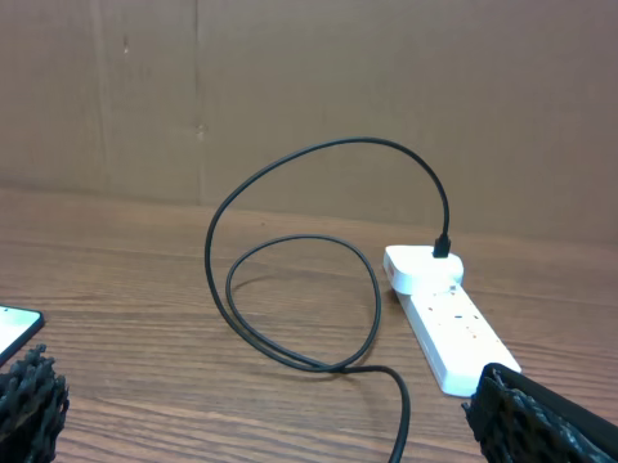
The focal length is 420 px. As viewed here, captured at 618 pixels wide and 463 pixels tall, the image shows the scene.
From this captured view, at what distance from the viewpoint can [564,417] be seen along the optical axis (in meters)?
0.073

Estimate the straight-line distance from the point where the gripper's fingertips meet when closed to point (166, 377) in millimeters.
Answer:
264

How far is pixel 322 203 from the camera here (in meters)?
0.627

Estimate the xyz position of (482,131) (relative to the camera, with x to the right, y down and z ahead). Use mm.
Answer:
(229, -133, 576)

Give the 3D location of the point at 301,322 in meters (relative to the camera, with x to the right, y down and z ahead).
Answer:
(-0.008, 0.087, 0.404)

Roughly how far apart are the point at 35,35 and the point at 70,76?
67 millimetres

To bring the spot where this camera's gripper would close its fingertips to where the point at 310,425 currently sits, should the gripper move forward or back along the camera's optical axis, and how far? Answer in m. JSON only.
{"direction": "forward", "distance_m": 0.205}

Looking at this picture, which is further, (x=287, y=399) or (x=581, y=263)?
(x=581, y=263)

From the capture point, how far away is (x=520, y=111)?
0.563m

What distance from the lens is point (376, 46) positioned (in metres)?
0.535

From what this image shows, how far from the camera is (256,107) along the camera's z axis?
0.571 meters

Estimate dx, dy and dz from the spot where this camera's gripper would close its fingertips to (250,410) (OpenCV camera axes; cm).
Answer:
(-3.5, 9.8, 21.0)

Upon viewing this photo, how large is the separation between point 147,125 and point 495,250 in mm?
515

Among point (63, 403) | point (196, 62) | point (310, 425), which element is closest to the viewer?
point (63, 403)

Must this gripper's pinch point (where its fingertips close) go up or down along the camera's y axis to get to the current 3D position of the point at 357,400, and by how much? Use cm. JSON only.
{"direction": "down", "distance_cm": 9.6}

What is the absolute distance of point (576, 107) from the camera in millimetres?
558

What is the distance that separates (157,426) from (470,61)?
0.531m

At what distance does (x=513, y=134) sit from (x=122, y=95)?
53.7cm

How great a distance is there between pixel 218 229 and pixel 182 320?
0.653 feet

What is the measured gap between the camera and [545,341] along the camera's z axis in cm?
41.4

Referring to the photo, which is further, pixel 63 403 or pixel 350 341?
pixel 350 341

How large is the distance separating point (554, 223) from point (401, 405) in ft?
1.439

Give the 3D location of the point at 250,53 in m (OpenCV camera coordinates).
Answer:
(-0.078, -0.234, 0.542)

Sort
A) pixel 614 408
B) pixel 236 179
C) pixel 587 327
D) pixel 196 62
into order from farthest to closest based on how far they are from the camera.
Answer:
1. pixel 236 179
2. pixel 196 62
3. pixel 587 327
4. pixel 614 408

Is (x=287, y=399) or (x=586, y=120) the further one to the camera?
(x=586, y=120)

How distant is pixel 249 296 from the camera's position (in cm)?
43.2

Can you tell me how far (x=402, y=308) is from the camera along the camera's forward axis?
440mm
